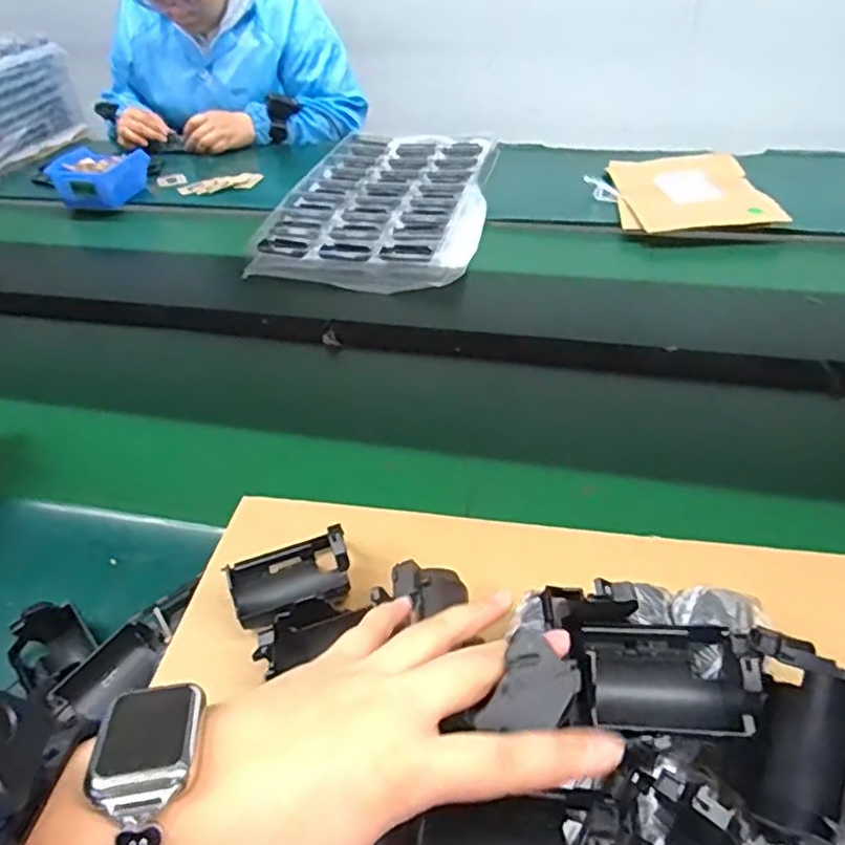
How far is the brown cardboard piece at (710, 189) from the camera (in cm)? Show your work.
Edges: (621, 224), (786, 212)
Physical size ≈ 25.9 cm
Size in the image = √((786 − 621)² + (224 − 212)²) = 165 px
Focal length ≈ 660 px
Depth = focal length × physical size ÷ size in the image = 660 × 25.9 ÷ 165 = 103.6 cm
